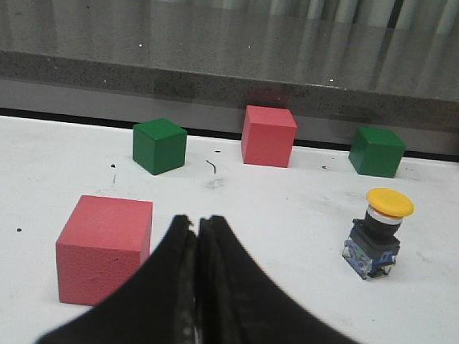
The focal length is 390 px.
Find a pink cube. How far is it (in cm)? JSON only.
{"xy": [269, 127], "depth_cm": 49.5}
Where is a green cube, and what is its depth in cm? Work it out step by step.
Position in the image: (158, 139)
Edge pixels: (159, 119), (159, 173)
Size in pixels = 173 − 119 = 54 px
Real size ≈ 6.8 cm
Distance = focal length × real size ÷ size in pixels = 390 × 6.8 ÷ 54 = 49.1 cm
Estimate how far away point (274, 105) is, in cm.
55.7
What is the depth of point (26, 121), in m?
0.562
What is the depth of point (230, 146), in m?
0.563
